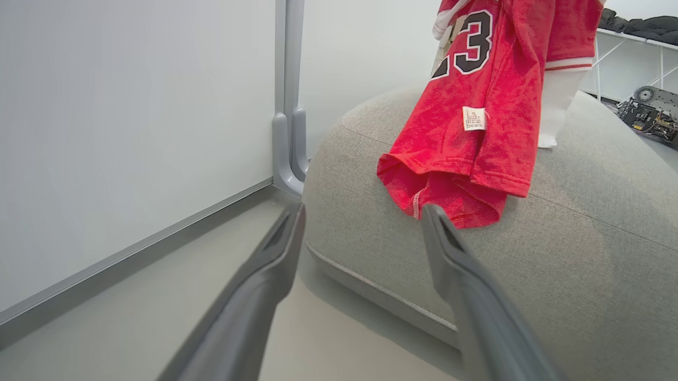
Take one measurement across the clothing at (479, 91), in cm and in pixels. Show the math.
Actual size ≈ 17.9 cm
Edge pixels: (433, 73), (563, 124)
Apparent size = √((563 − 433)² + (124 − 73)²) = 140 px
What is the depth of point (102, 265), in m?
0.454
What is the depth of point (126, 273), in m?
0.518
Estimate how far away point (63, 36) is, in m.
0.309
